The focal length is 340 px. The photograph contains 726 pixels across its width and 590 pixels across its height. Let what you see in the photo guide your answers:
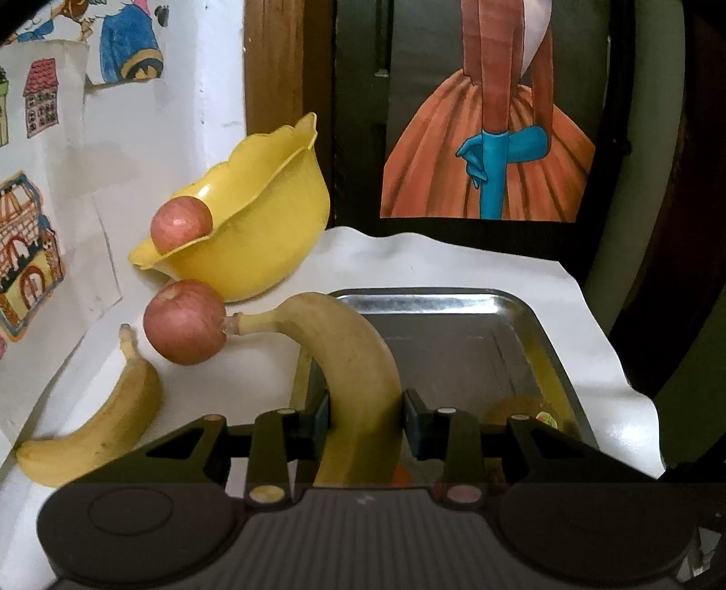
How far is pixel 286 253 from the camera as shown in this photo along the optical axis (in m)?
0.265

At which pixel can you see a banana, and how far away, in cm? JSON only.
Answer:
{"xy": [359, 363], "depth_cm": 14.6}

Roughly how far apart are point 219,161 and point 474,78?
0.512 m

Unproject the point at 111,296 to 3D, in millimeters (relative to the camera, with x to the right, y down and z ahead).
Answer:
(-238, -18, 250)

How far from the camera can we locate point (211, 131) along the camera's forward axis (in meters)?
0.367

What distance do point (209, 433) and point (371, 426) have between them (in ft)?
0.219

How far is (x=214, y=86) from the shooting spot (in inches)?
12.94

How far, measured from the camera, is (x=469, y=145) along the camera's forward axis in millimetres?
621

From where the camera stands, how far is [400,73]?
0.506 metres

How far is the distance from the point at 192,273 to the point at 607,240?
1.077 metres

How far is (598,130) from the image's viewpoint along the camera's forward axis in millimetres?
629

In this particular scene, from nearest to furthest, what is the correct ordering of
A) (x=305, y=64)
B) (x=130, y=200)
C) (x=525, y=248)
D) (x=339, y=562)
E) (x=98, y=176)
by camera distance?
(x=339, y=562) → (x=98, y=176) → (x=130, y=200) → (x=305, y=64) → (x=525, y=248)

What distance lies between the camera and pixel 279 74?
327 millimetres

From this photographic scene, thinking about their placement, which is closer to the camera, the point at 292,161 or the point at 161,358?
the point at 292,161

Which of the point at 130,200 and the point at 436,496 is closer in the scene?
the point at 436,496

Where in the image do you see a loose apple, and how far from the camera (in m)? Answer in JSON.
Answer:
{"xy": [185, 321], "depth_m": 0.211}

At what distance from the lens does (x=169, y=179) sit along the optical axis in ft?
1.048

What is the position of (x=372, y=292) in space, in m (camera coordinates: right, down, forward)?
(0.006, -0.020, 0.301)

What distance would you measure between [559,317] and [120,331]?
1.383 feet

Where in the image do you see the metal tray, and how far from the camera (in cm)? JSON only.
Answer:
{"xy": [532, 321], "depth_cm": 27.2}
